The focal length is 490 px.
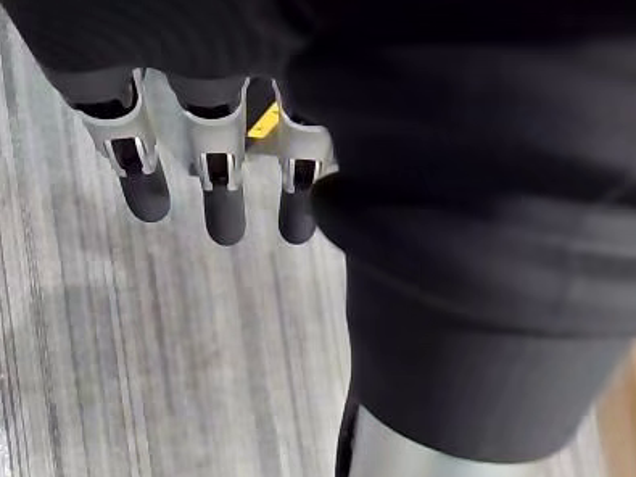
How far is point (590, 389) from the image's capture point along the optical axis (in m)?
0.06

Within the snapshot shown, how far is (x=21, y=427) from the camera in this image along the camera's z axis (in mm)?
546

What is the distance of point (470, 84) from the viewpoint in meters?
0.04

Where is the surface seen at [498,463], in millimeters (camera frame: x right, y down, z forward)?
(25, 31, 64)

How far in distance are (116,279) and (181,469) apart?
0.26 metres

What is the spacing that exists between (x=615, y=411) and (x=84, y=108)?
1158 millimetres

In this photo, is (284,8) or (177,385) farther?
(177,385)

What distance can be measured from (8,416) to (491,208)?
2.145 ft

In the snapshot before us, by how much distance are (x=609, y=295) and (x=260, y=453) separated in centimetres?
69.0

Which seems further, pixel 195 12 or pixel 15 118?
pixel 15 118

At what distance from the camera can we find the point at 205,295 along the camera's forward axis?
690 mm

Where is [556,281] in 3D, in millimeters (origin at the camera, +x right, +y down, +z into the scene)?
(25, 5, 50)

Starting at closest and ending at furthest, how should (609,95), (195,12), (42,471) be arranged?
(609,95) → (195,12) → (42,471)

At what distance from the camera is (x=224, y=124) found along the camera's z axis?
0.15m

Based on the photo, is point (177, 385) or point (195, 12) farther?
point (177, 385)

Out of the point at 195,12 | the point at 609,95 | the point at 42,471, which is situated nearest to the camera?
the point at 609,95

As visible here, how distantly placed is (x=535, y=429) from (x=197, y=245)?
677mm

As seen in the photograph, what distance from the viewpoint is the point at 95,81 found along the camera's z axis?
0.12m

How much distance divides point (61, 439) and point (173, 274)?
0.24 m

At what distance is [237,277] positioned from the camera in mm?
723

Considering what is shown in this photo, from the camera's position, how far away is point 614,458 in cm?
94.0

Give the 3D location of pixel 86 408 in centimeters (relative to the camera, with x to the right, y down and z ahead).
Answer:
(-28.5, 20.9, 58.1)

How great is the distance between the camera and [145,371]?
0.62m
